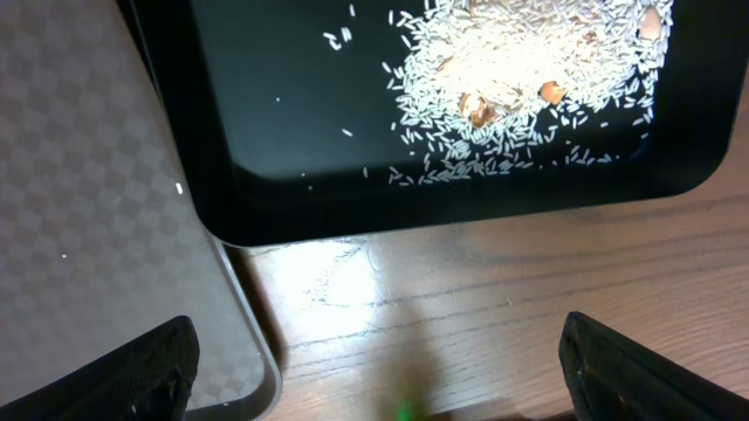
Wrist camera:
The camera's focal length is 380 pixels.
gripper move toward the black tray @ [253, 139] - 0.069 m left; 0.016 m up; 0.143 m forward.
